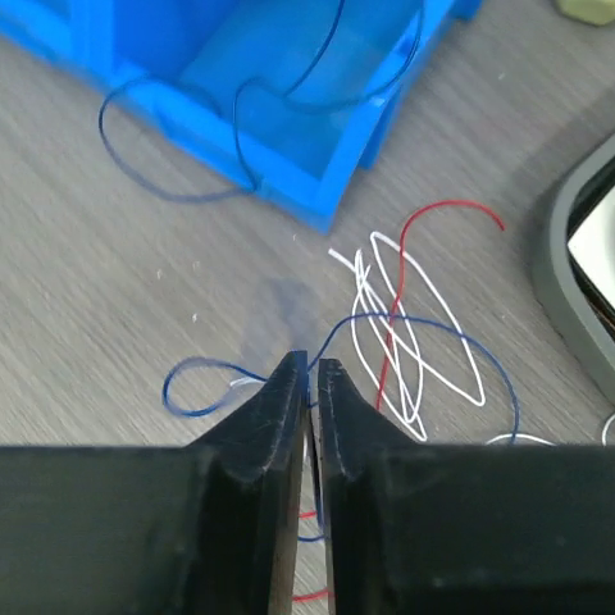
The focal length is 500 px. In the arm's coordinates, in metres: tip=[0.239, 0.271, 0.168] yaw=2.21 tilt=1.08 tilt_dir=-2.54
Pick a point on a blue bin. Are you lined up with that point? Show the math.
Blue bin: pixel (203, 48)
Spot straight below the gripper: (299, 390)
Error right in the image ≈ -0.066 m
Error up in the image ≈ 0.220 m
Image right, in the arm's axes = (cos(yaw), sin(yaw)) = (cos(2.21), sin(2.21)) = (-0.597, 0.803)
Image up, in the arm's axes = (-sin(yaw), cos(yaw)) = (-0.803, -0.597)
Move = error right × image right + error up × image up = -0.066 × (-0.597, 0.803) + 0.220 × (-0.803, -0.597) = (-0.137, -0.184) m
Goal = tip + move = (0.239, 0.271) + (-0.137, -0.184) = (0.102, 0.087) m
Distance to move = √((-0.137)² + (-0.184)²) = 0.229 m
Lined up (within 0.02 m)? 0.229 ≥ 0.02, so no
